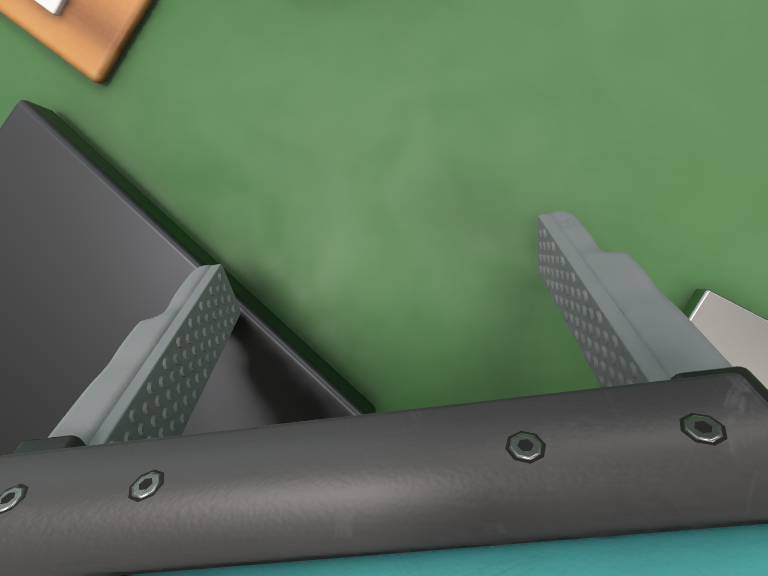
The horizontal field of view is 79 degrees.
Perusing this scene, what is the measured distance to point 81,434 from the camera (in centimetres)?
9.2

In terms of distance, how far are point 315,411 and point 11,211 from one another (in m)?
0.139

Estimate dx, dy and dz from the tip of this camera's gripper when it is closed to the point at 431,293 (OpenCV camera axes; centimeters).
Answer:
(1.9, 0.9, 1.5)

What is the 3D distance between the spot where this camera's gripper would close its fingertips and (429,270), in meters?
0.024

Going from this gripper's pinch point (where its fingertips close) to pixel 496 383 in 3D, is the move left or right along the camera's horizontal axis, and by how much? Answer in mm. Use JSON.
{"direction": "right", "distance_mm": 41}

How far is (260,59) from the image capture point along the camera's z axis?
17.6 cm

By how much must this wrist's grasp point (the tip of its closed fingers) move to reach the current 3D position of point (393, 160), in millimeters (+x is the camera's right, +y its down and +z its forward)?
(5, -39, 16)

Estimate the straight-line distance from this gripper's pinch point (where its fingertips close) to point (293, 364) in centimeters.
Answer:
4.5

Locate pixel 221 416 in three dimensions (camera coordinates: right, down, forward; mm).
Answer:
(-58, 46, 165)

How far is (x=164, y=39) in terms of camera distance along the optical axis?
0.599 feet

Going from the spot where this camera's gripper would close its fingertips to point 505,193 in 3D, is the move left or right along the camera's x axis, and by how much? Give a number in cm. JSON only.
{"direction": "right", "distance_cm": 4.4}

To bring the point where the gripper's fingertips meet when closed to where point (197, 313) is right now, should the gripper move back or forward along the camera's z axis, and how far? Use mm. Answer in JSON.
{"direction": "back", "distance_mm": 20}

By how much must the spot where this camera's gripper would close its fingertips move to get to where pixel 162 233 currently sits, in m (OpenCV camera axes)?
(-0.078, -0.013, 0.015)

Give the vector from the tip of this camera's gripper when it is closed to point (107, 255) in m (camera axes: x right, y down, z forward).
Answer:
(-0.100, -0.005, 0.018)

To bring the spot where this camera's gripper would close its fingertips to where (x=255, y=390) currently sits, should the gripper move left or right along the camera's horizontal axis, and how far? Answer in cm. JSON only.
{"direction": "left", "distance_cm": 4.3}

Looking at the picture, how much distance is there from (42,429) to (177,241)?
9.0 centimetres

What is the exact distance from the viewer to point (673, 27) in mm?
153

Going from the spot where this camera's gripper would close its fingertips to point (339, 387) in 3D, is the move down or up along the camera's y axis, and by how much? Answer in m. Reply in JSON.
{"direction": "down", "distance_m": 0.041}

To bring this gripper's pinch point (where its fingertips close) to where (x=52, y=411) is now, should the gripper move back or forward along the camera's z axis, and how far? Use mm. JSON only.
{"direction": "forward", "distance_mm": 24}
